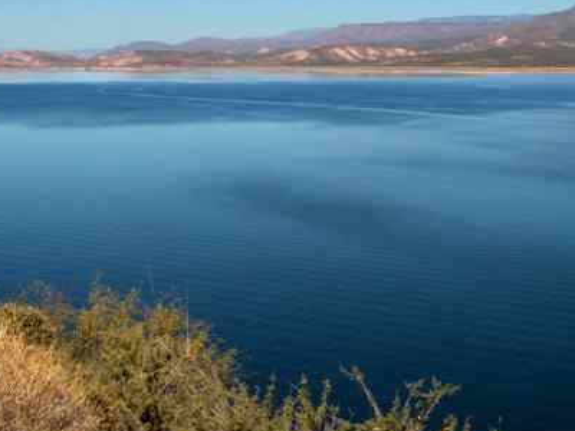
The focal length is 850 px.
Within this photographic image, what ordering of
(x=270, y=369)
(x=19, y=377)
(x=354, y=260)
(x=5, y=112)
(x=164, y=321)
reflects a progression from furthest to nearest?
1. (x=5, y=112)
2. (x=354, y=260)
3. (x=270, y=369)
4. (x=164, y=321)
5. (x=19, y=377)

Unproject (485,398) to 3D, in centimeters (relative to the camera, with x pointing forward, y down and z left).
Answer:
(1396, 303, -326)

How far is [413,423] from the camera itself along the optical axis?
30.8 ft

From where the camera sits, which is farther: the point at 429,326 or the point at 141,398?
the point at 429,326

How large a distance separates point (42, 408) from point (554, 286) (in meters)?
15.0

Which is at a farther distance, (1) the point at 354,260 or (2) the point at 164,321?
(1) the point at 354,260

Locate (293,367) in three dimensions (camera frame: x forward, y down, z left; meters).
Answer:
(15.59, 2.72, -0.14)

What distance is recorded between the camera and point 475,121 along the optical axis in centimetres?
6707

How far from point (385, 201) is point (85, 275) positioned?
42.4 ft

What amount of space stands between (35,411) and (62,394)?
93 centimetres

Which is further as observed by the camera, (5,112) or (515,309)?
(5,112)

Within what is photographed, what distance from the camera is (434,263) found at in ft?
73.6

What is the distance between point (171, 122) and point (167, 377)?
190 feet

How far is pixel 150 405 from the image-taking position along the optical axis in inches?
394

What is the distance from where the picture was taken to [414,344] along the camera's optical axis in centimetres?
1659

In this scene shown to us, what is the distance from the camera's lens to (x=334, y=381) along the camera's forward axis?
1474 cm

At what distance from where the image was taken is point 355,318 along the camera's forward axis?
18248mm

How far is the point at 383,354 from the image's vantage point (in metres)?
16.1

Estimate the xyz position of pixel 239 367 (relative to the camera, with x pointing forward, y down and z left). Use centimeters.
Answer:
(1435, 248, 76)

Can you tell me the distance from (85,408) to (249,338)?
8473 mm

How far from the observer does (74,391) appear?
887 cm

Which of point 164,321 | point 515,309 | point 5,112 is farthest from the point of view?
point 5,112

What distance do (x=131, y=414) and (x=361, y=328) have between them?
28.2ft
